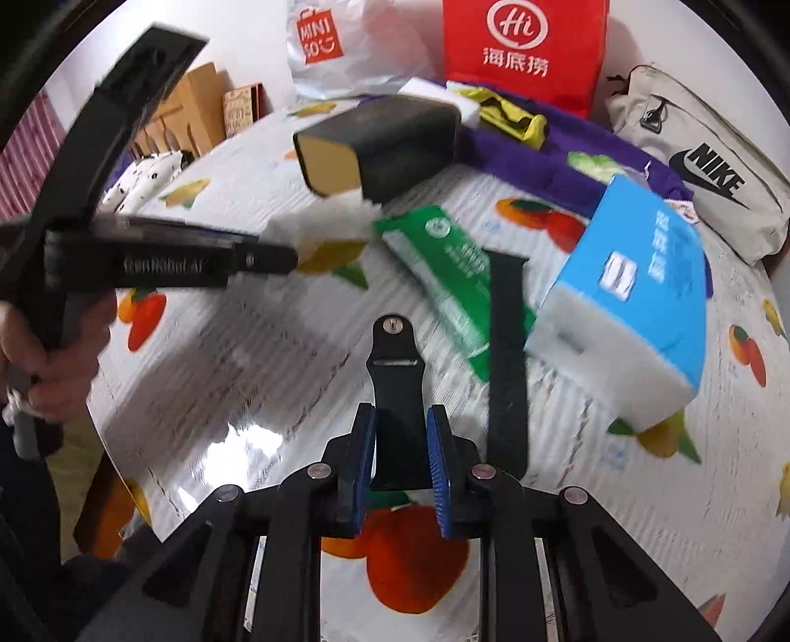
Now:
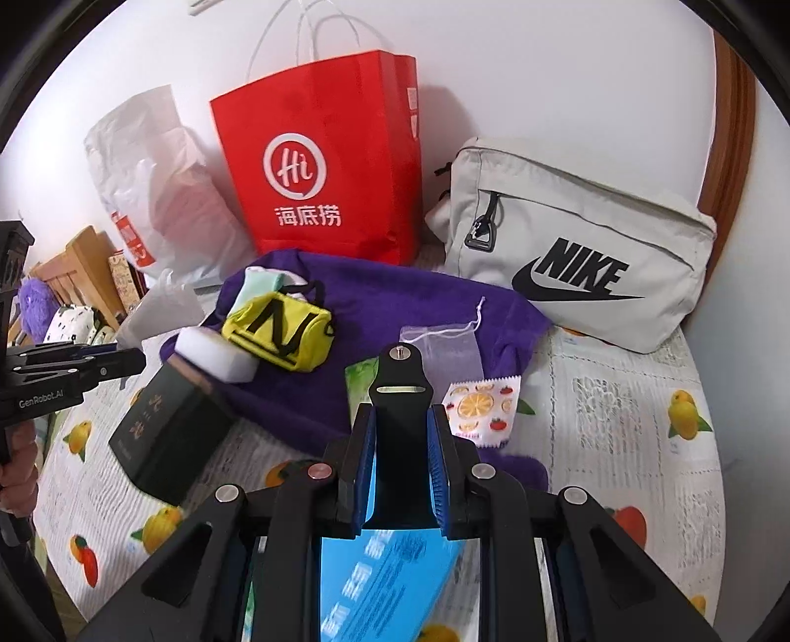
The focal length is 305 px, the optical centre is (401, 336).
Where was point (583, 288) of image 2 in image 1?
[716, 183]
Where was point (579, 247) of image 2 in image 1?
[715, 155]
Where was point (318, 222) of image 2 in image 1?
[524, 69]
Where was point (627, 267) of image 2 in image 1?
[744, 183]
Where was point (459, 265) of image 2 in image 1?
[632, 137]
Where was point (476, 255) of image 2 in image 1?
[646, 133]
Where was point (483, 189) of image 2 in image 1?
[654, 94]
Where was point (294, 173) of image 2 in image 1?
[516, 27]
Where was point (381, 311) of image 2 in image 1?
[572, 145]
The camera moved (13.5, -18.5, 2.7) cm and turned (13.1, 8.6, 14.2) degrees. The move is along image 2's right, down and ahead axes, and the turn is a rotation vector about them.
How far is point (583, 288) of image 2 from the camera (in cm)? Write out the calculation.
Match in image 1: (716, 183)
Lens distortion: too large to triangulate
Estimated depth: about 26.3 cm
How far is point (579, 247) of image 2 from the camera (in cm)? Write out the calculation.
Match in image 1: (715, 155)
Lens distortion: too large to triangulate
Estimated depth: about 25.0 cm
